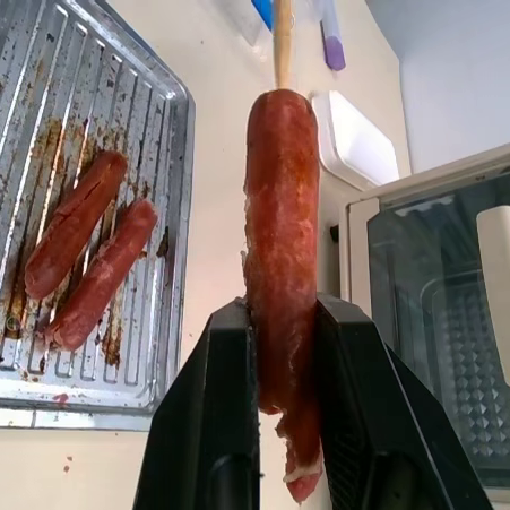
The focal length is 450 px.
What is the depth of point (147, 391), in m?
0.23
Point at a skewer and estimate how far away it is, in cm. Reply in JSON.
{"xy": [282, 41], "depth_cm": 12.1}
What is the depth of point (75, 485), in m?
0.20
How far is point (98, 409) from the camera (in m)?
0.21
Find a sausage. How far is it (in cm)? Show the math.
Location: (279, 202)
Endpoints: (279, 89), (283, 437)
Size in the image = √((283 - 279)² + (437 - 89)²) = 348 px
Real size ≈ 7.4 cm
Distance = focal length × real size / size in the image = 450 × 7.4 / 348 = 9.6 cm
